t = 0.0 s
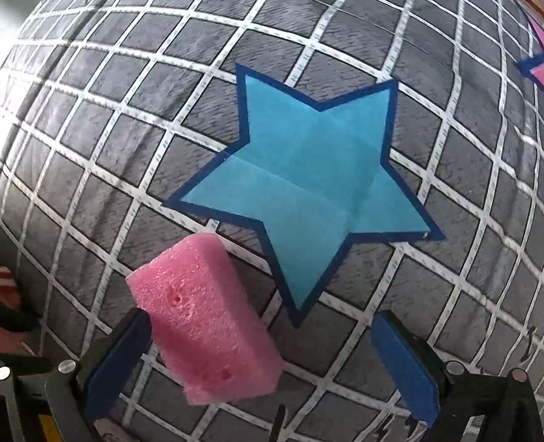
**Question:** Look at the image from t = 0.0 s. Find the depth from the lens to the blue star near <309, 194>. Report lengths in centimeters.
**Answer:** 12.7 cm.

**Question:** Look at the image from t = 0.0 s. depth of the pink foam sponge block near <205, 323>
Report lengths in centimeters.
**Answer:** 9.3 cm.

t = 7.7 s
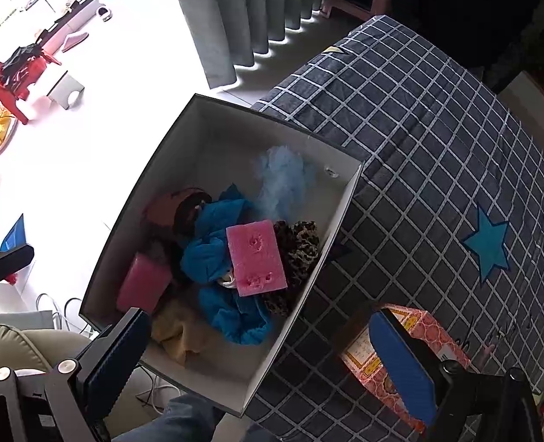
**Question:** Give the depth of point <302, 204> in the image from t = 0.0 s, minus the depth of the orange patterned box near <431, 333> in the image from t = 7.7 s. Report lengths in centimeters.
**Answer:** -4.3 cm.

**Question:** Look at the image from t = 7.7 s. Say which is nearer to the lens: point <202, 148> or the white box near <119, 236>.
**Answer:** The white box near <119, 236>.

